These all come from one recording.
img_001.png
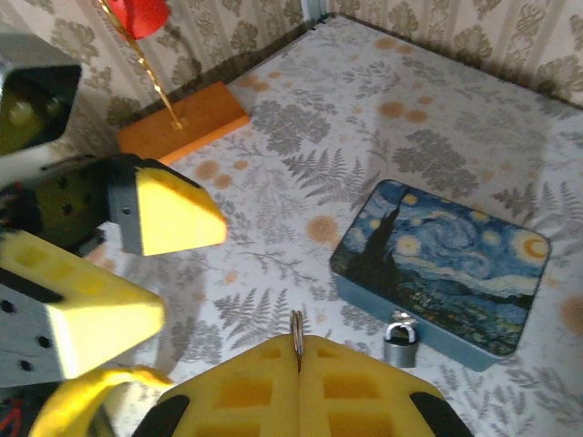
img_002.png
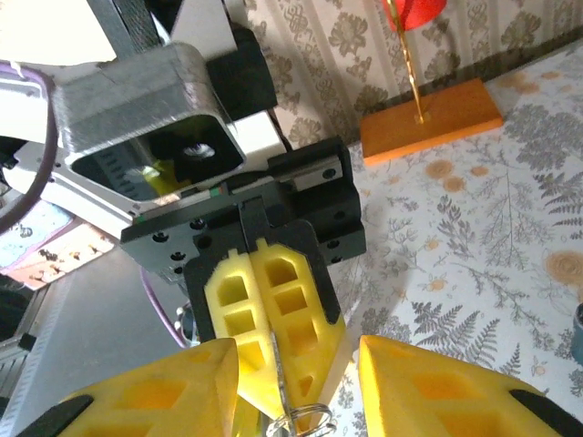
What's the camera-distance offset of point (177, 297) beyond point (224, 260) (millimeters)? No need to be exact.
Around 470 millimeters

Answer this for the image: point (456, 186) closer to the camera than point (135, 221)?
Nope

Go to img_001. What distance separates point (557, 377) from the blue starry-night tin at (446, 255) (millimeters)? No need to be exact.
Around 153 millimeters

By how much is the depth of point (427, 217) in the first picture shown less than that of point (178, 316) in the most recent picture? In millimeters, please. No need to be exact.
195 millimeters

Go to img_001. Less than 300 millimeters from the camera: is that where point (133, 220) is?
Yep

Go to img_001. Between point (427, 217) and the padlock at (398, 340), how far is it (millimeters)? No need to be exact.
Around 126 millimeters

